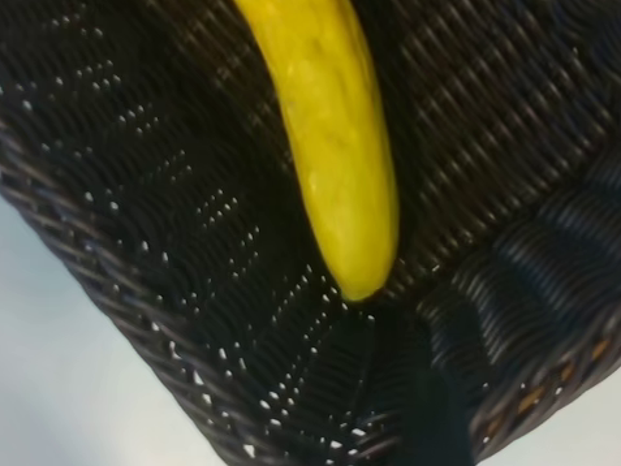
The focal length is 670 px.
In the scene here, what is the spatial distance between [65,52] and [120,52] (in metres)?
0.025

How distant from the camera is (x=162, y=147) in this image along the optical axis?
266mm

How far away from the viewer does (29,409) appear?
0.323 metres

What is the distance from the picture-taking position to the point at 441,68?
0.270 meters

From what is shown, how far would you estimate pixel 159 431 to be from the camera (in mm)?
320

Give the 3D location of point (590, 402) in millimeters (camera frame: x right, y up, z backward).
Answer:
(119, -72, -288)

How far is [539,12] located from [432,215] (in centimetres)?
9.2

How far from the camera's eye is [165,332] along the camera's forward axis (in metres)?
0.221

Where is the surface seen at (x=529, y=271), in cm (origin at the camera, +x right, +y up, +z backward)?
(7.8, -1.4, -23.8)

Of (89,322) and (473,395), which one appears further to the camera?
(89,322)

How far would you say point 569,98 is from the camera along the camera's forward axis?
10.37 inches

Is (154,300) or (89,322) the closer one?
(154,300)

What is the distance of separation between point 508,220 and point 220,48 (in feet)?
0.465

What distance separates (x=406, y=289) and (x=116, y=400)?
0.471ft

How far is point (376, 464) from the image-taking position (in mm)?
225

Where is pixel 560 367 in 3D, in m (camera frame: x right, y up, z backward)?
(0.072, -0.039, -0.195)

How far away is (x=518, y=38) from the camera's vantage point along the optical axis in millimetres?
262

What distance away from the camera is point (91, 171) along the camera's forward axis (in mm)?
235

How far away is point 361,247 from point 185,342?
7.2 centimetres

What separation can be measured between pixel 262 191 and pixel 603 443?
180 mm

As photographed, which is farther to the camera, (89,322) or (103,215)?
(89,322)
